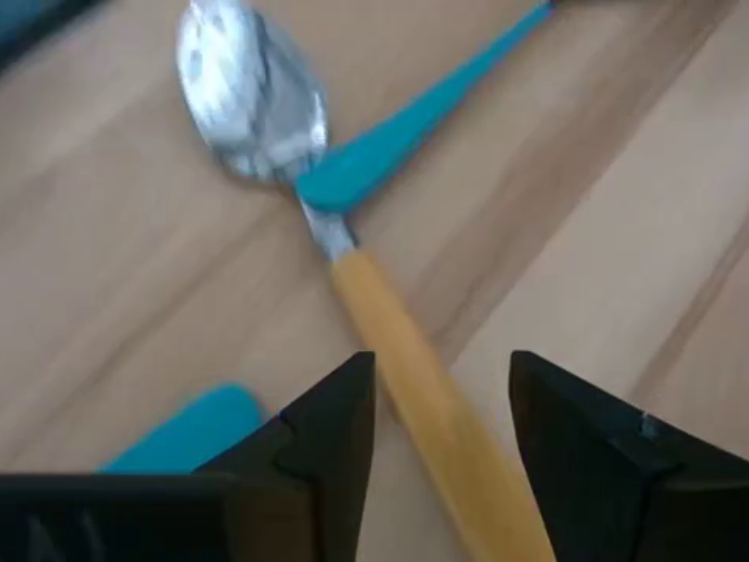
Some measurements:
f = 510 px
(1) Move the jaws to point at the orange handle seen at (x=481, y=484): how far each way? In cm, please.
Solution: Slide 1.0 cm right and 2.9 cm down.
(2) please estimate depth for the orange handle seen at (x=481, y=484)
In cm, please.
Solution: I'd say 11.7 cm.
